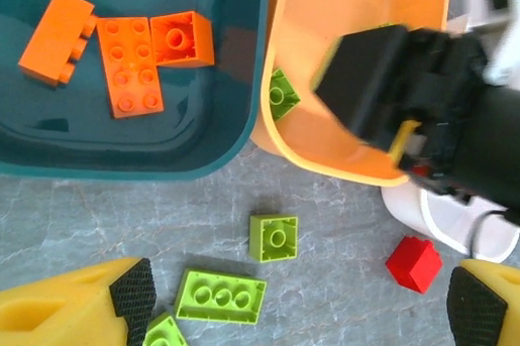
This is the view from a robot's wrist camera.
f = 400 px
[request] With respect to the gripper's fingertips, which is farther: the green lego seen at (273, 231) or the red lego seen at (414, 263)?
[reply] red lego
[request] in the image, relative to the green lego seen at (273, 231), is the orange lego seen at (69, 21) left or right?
[reply] left
[request] Moving the gripper 20 cm ahead, are its fingertips carried past the orange lego seen at (69, 21)?
[reply] Yes
